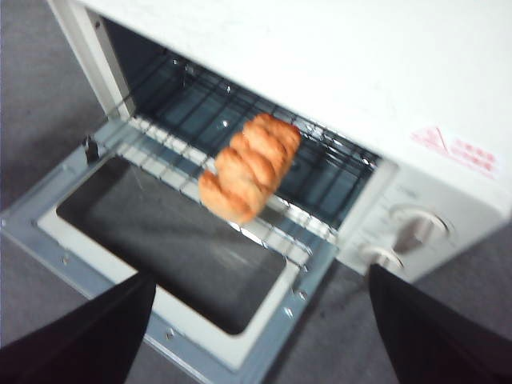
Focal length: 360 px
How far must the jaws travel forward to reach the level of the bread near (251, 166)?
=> 7.0 in.
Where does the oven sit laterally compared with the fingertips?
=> Right by 3.2 in.
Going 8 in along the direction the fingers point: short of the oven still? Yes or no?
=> No.
